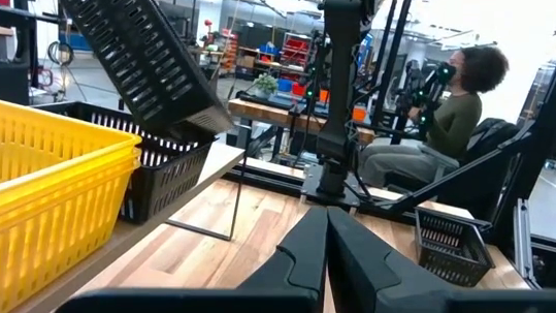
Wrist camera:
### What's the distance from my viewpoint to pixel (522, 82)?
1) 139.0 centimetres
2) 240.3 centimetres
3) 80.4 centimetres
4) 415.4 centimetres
4

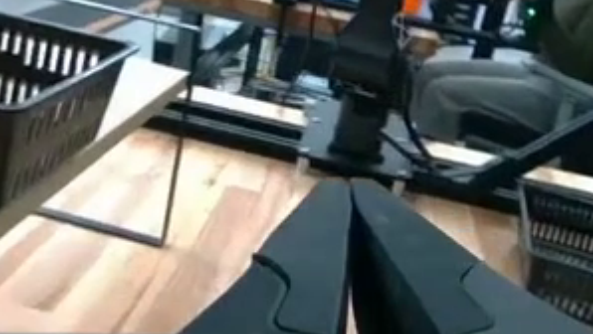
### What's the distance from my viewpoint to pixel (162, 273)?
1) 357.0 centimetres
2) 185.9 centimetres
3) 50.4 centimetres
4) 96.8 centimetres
3

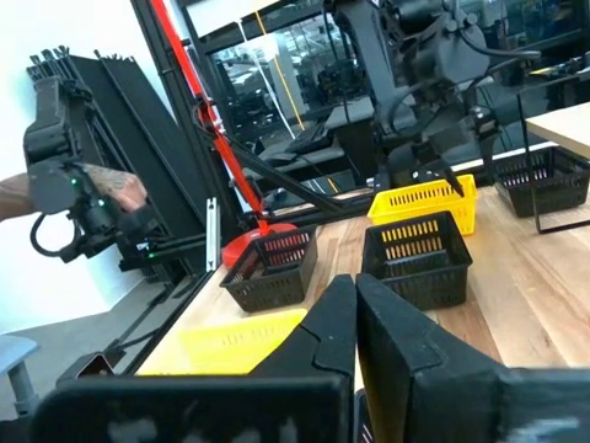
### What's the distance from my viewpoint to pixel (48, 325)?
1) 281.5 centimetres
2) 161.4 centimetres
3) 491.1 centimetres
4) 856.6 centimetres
1

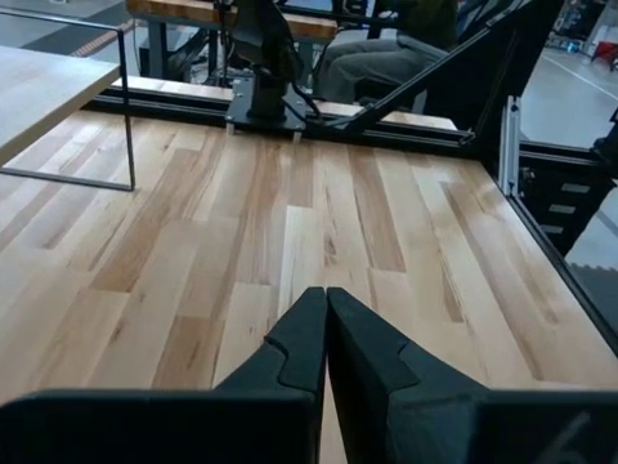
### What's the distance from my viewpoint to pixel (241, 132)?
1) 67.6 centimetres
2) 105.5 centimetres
1

